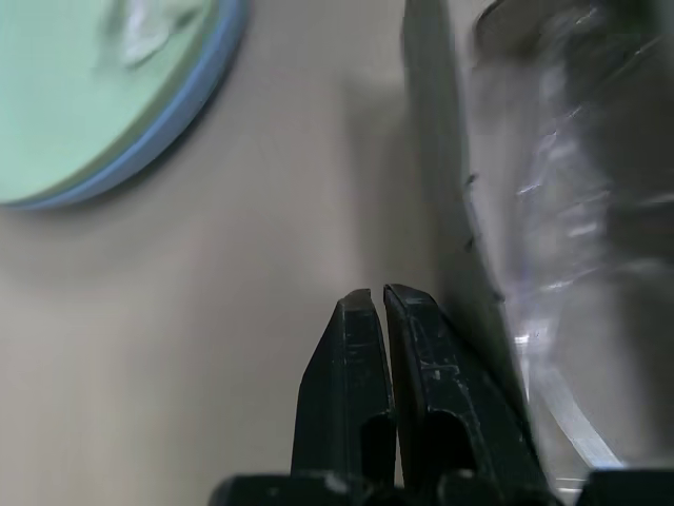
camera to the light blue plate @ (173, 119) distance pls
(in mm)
176 mm.
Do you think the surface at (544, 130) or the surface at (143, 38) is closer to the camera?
The surface at (544, 130).
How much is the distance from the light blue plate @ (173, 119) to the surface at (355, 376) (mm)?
154 mm.
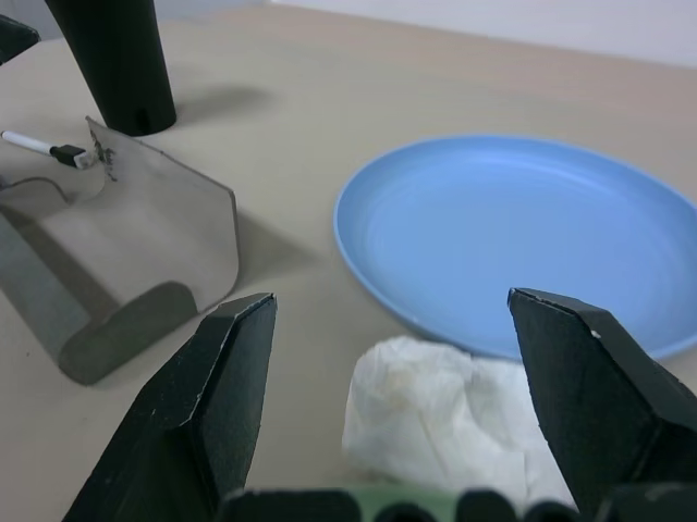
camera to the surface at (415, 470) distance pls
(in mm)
133 mm.
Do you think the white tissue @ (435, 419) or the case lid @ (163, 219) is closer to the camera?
The white tissue.
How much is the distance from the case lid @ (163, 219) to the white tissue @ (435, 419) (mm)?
203 mm.
